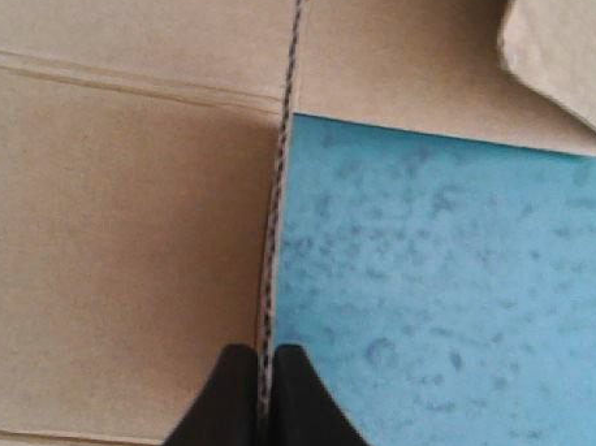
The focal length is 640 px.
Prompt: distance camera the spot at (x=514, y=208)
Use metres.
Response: 0.202 m

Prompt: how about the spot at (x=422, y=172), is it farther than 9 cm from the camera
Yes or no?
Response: Yes

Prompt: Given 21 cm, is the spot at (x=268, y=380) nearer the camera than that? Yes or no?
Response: Yes

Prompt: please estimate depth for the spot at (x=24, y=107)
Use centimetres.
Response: 17.6 cm

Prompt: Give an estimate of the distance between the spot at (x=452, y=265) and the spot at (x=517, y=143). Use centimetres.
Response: 4.2 cm

